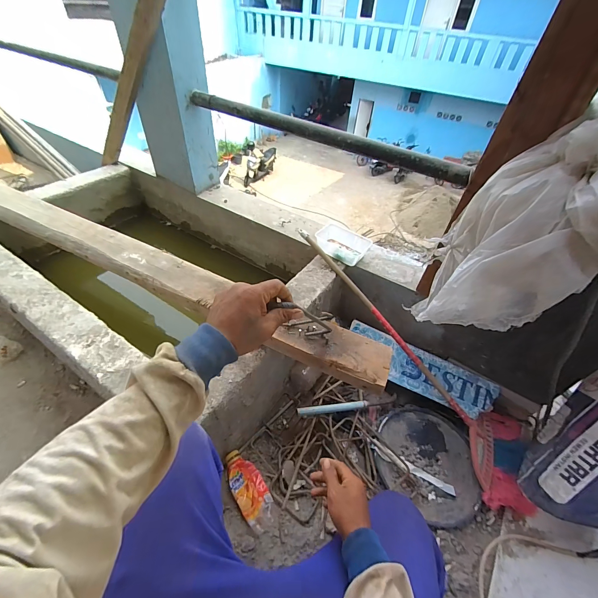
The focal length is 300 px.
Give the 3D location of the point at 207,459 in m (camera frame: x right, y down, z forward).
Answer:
(-0.153, 0.269, 0.500)

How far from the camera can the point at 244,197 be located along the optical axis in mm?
1239

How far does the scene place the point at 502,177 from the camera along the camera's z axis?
53.5 cm

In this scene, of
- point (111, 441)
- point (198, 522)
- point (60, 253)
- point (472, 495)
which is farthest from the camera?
point (60, 253)

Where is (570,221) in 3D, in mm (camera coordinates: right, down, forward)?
(419, -120, 461)

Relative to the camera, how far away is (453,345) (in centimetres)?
93.4

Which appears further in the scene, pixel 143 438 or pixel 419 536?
pixel 419 536

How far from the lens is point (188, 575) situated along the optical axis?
40.1 centimetres

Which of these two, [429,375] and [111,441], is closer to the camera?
[111,441]

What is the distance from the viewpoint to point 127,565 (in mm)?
365

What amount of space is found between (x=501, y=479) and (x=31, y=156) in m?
2.554

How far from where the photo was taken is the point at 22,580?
204mm

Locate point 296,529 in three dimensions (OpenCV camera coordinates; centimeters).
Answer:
(-0.5, 54.4, 70.7)

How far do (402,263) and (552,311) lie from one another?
399 mm

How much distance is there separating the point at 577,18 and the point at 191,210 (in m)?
1.210

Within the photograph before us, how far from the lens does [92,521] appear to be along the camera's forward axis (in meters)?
0.252

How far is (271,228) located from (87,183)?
2.666ft

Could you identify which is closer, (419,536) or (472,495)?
(419,536)

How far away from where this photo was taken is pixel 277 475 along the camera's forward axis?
30.40 inches

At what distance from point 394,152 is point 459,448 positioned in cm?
83.1

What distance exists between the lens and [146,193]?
138.0 centimetres

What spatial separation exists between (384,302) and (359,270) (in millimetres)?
136

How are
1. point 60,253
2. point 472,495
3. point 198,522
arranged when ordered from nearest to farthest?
1. point 198,522
2. point 472,495
3. point 60,253
